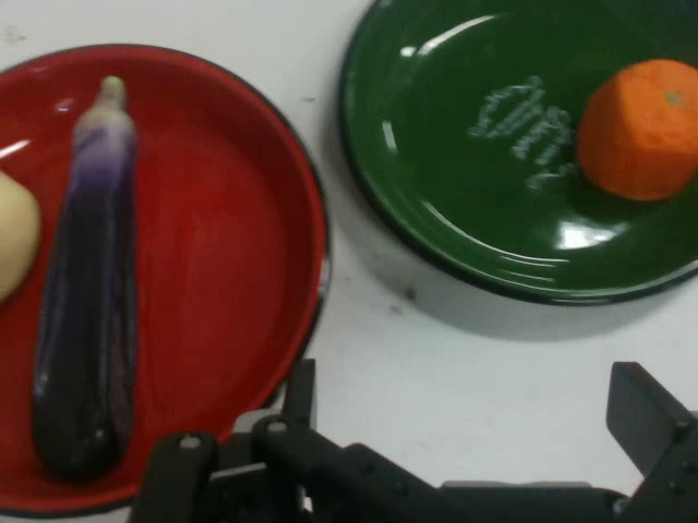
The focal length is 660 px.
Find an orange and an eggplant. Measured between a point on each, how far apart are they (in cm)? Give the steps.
Orange: at (637, 130), depth ≈ 31.5 cm
Eggplant: at (87, 283), depth ≈ 31.6 cm
Difference in the image plane ≈ 27.1 cm
Depth difference = 31.6 - 31.5 = 0.1 cm
Straight-line distance = √(difference in the image plane² + depth difference²) = √(27.1² + 0.1²) = 27.1 cm
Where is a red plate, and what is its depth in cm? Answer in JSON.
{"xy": [241, 250], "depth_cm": 34.7}
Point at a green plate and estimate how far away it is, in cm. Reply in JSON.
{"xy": [458, 195], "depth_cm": 34.9}
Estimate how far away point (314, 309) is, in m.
0.302
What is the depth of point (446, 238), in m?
0.334
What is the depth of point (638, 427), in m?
0.153
